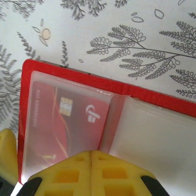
Of the two, the point at column 14, row 25 and the point at column 104, row 78, which one is farther back? The point at column 14, row 25.
the point at column 141, row 51 further from lens than the point at column 62, row 53
Reply YES or NO. NO.
How far apart are the point at column 139, row 153 and the credit card @ column 64, row 123 in real space, point to point (millimetres)? 48 mm.
Going by depth from the camera, is the credit card @ column 64, row 123 the nearer one relative to the point at column 135, row 176? Reply YES or NO. NO.
